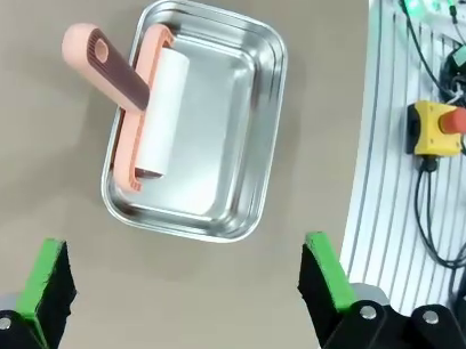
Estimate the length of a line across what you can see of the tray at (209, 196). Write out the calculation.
Physical size ≈ 18.4 cm
Edges: (173, 234), (218, 9)
Size in the image = √((218 − 173)² + (234 − 9)²) = 229 px
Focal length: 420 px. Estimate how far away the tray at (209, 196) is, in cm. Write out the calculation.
Distance = focal length × physical size ÷ size in the image = 420 × 18.4 ÷ 229 = 33.7 cm
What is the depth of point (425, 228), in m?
0.57
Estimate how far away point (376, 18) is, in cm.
60.0
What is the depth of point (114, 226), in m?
0.35
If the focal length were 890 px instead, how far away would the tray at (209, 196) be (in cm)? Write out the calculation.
Distance = focal length × physical size ÷ size in the image = 890 × 18.4 ÷ 229 = 71.5 cm
